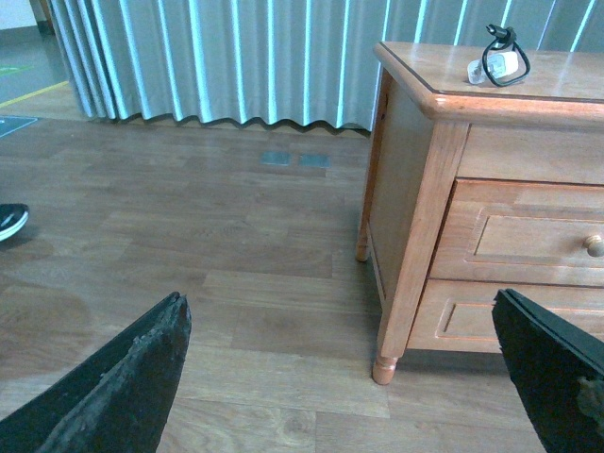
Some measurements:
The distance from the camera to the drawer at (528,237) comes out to 47.9 centimeters.
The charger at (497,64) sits 38.9 centimeters from the camera.
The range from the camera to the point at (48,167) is 141.8 centimeters.
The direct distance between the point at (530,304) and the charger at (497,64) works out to 38.6 centimeters.
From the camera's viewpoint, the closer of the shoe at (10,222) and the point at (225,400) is the point at (225,400).
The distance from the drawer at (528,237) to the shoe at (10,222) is 117.6 centimeters.
